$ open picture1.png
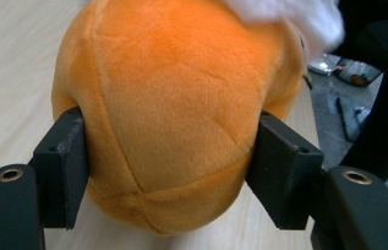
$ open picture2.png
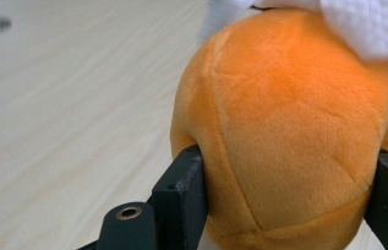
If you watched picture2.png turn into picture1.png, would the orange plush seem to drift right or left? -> Left
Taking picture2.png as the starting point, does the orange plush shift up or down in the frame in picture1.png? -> Up
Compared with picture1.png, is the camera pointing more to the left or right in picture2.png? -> Left
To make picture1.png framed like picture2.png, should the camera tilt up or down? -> Up
